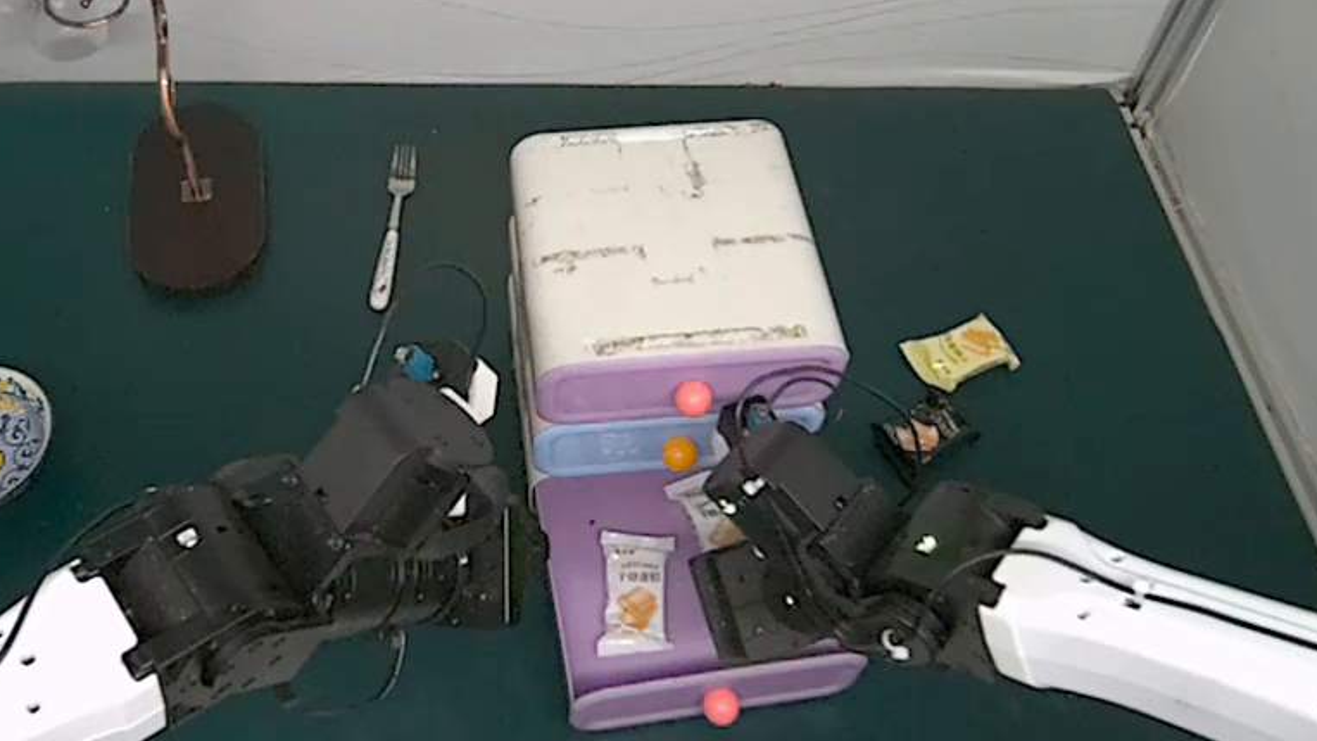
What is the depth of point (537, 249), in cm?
83.6
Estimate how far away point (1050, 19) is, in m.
1.207
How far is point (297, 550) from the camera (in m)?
0.543
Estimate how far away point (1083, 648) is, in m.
0.536
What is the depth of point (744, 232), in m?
0.836
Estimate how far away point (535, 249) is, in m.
0.837
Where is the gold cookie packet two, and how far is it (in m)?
(948, 360), 1.031 m
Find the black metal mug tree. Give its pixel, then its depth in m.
(195, 190), 1.129 m
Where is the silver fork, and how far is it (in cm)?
(401, 175), 116.2 cm
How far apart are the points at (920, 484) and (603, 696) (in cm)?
32.8
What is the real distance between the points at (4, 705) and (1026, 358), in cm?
83.5
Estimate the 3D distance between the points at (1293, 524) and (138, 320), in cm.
93.3
